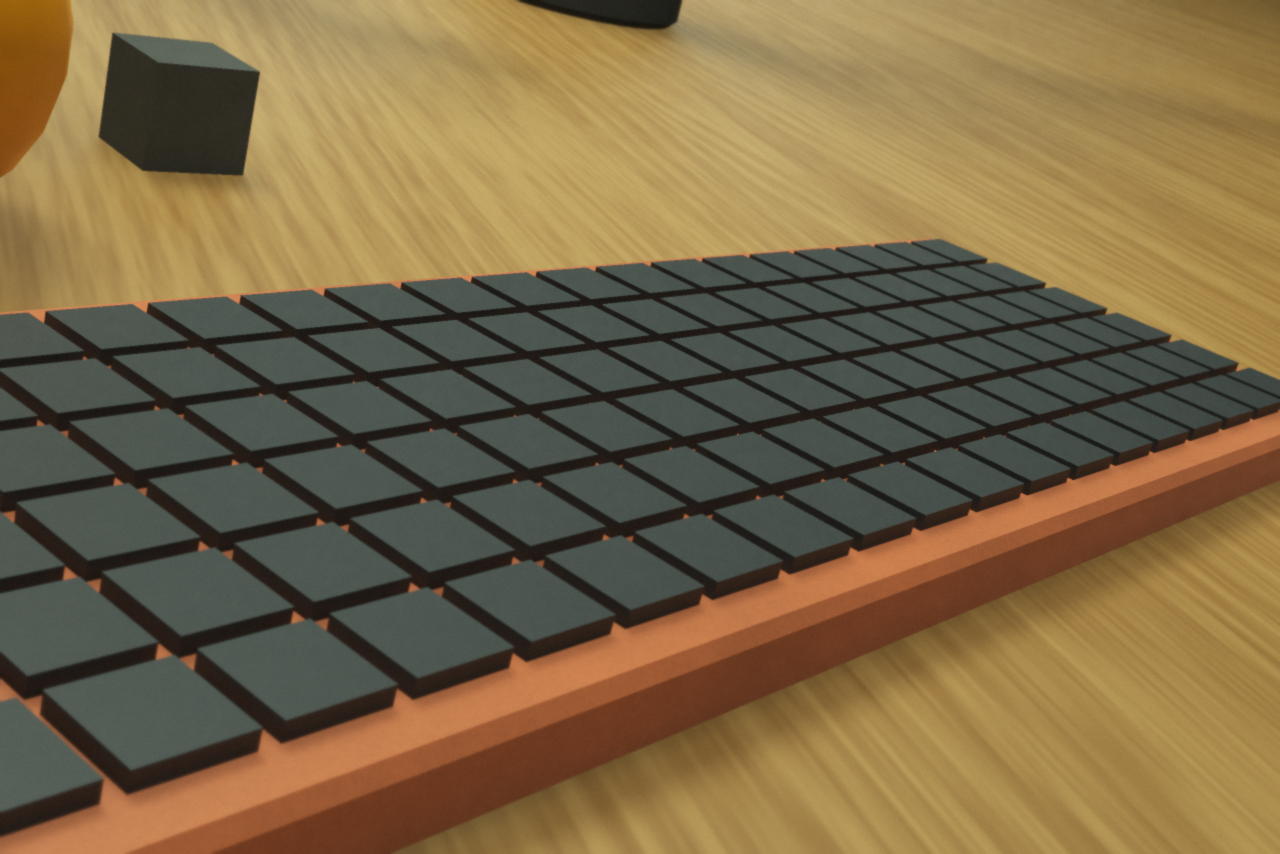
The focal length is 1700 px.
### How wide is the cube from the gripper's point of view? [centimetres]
4 cm

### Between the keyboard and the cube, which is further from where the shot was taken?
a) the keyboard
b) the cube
b

